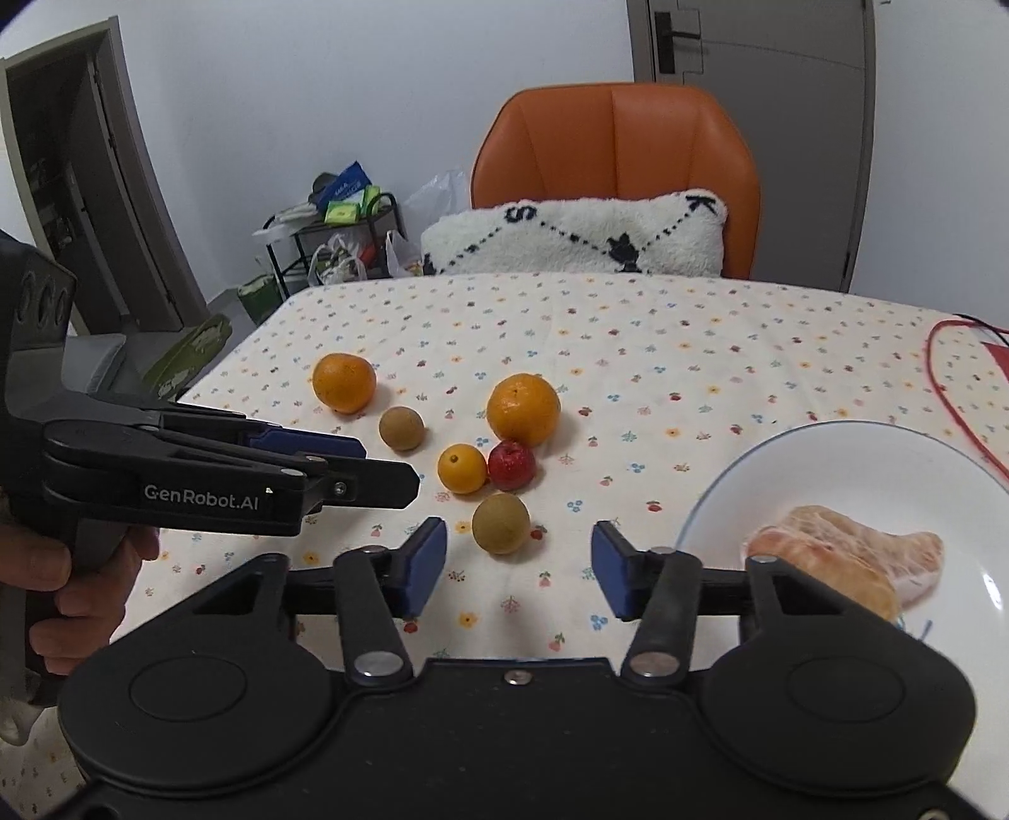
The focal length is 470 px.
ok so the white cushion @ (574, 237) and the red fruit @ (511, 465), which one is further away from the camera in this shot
The white cushion

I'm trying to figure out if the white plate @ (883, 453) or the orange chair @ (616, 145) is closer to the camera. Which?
The white plate

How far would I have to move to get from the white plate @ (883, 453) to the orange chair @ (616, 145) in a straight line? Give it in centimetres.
72.7 cm

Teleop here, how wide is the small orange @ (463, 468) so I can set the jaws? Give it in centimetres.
2.6 cm

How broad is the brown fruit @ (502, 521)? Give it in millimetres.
26 mm

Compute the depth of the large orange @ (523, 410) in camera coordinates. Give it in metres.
0.242 m

